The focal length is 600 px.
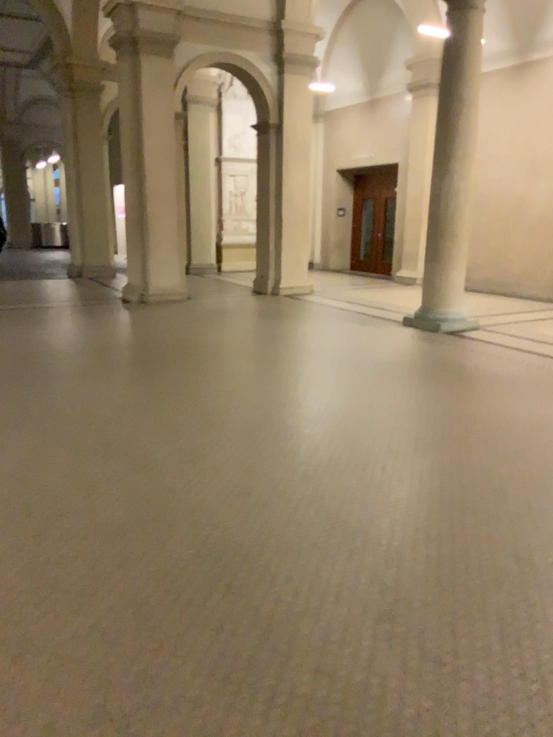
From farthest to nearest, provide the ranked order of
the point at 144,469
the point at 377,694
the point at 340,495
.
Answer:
the point at 144,469
the point at 340,495
the point at 377,694

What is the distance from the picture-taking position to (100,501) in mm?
3197

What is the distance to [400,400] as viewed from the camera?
16.3 ft

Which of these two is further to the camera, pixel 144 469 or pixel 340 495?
pixel 144 469

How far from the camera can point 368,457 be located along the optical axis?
3812 mm

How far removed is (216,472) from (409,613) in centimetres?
154

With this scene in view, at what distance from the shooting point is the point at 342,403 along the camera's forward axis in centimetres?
487

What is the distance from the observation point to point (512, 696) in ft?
6.30

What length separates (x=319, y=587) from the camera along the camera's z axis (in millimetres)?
2482

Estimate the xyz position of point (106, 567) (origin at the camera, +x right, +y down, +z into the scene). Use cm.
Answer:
(-73, 89, 261)

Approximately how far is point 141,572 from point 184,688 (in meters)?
0.70

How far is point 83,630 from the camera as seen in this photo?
2.19 m

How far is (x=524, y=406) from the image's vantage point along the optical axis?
4.89 m

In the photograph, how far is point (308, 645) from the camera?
215 centimetres

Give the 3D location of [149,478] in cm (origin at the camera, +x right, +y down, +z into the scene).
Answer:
(-72, 68, 348)

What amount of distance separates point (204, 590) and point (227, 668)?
45 centimetres

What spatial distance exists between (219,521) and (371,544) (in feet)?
2.48

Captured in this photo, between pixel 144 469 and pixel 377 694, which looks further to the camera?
pixel 144 469

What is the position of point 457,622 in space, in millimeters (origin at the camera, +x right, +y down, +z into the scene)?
(691, 990, 2289)

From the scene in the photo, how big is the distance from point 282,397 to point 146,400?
1.10 meters

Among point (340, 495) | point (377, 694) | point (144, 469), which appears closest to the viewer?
point (377, 694)

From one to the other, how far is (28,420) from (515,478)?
3.33m
